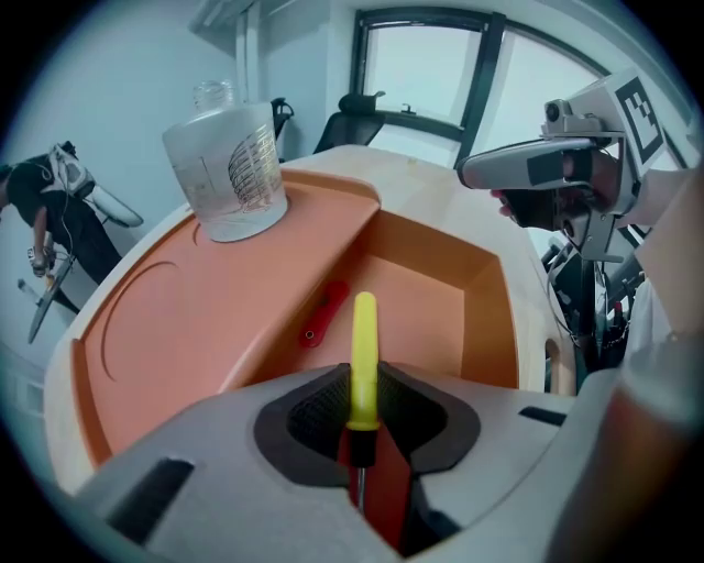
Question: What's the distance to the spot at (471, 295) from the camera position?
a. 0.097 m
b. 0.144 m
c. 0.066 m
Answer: b

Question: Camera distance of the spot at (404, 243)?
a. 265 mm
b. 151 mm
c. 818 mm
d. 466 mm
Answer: b

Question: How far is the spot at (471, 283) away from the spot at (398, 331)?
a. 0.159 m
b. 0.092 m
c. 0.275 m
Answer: b

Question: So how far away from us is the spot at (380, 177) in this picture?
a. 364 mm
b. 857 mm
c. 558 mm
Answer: a

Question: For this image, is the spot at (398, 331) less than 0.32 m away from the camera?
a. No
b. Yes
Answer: b

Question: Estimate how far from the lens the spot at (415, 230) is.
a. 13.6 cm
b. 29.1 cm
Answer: a

